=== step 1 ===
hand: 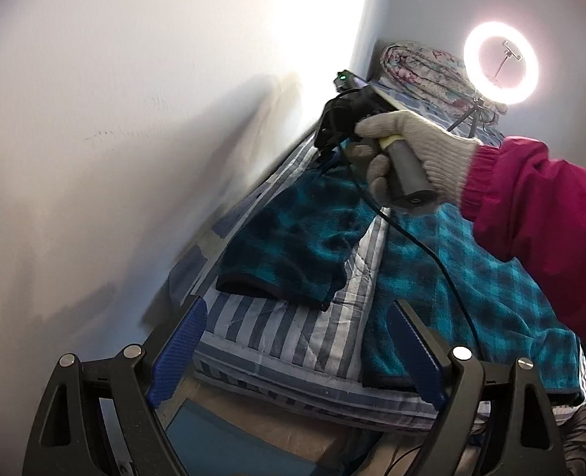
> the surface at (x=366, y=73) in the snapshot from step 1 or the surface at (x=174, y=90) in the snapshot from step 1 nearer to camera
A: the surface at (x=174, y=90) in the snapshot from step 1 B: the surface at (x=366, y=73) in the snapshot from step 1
A
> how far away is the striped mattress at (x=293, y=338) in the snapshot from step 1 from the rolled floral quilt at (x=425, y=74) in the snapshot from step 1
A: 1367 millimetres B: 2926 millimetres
A
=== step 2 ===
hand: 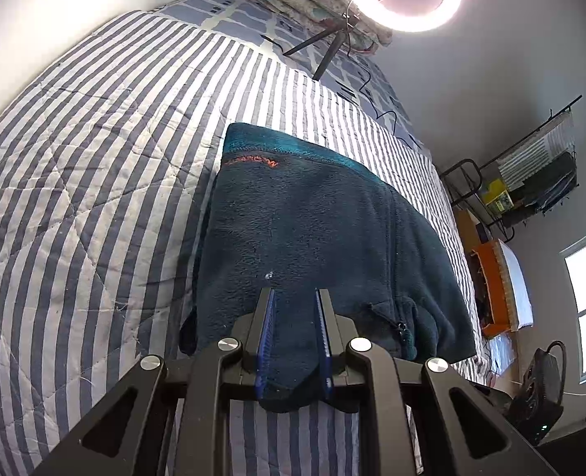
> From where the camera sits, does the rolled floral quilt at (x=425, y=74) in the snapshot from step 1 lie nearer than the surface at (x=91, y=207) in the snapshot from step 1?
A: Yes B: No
B
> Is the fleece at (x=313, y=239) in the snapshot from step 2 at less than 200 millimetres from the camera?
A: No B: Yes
B
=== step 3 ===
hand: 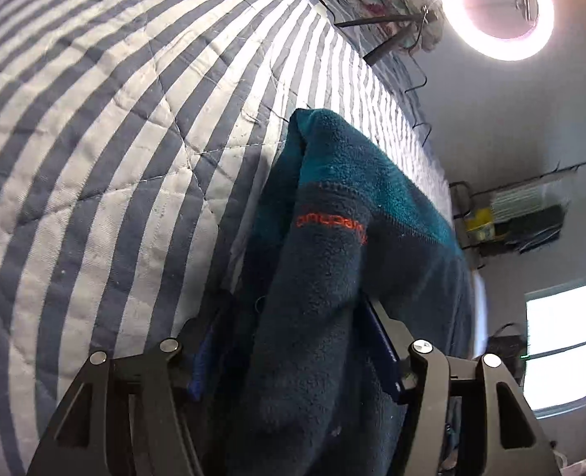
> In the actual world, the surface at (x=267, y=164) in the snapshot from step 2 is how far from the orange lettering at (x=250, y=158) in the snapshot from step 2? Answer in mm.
13 millimetres.
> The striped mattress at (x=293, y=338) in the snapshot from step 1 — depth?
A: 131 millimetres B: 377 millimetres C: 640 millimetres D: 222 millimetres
D
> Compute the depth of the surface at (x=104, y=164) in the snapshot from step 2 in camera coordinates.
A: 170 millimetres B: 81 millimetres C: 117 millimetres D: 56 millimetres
A
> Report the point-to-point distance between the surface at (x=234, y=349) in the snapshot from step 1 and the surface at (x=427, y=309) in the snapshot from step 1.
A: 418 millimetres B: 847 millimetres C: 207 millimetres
C
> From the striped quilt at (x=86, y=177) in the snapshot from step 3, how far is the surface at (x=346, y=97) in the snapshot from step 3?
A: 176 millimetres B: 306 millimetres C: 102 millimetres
B
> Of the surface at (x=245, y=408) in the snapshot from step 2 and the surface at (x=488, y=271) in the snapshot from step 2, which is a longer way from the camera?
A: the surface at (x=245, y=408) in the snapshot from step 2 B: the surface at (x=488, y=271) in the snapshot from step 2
B
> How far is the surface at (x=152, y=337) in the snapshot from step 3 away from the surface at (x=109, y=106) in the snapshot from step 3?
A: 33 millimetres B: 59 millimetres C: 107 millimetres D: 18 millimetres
C
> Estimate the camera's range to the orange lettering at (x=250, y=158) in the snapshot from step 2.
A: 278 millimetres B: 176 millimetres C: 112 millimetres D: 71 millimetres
B
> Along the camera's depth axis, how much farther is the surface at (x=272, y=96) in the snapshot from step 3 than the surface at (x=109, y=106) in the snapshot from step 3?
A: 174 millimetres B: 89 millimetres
B
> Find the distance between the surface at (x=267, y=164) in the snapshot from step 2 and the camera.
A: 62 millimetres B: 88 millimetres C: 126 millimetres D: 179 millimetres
D
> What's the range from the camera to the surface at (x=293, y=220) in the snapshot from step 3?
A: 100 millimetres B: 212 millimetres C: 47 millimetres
A
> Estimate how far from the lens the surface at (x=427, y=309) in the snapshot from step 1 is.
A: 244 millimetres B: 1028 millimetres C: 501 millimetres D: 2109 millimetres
A
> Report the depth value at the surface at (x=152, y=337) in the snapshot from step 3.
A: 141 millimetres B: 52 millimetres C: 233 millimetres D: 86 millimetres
D
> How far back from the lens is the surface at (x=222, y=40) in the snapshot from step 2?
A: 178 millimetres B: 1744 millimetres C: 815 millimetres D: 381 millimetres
D
